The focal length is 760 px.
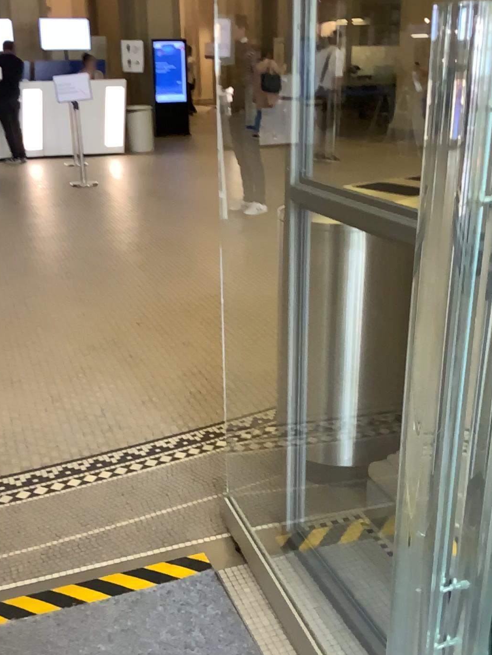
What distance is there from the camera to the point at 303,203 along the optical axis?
6.64ft

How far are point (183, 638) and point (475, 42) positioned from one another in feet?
5.44

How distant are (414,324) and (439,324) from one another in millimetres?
48

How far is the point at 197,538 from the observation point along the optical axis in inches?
98.0

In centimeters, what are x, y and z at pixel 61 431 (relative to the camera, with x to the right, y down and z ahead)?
(-79, 45, 322)

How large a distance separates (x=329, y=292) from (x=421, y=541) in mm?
1344

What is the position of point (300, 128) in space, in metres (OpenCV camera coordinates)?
(0.15, -0.54, 2.07)

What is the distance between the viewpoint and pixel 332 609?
2.14m

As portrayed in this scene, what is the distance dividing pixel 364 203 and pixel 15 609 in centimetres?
150

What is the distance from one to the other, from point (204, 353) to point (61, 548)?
5.83ft

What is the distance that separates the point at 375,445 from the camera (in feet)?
8.89

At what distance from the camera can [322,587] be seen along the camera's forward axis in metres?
2.24

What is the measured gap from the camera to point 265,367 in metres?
3.87

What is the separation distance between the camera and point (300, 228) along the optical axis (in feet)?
7.04

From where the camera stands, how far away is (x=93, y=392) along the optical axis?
360cm

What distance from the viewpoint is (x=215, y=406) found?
3.45m

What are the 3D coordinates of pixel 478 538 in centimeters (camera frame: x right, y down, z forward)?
(40, 37, 131)
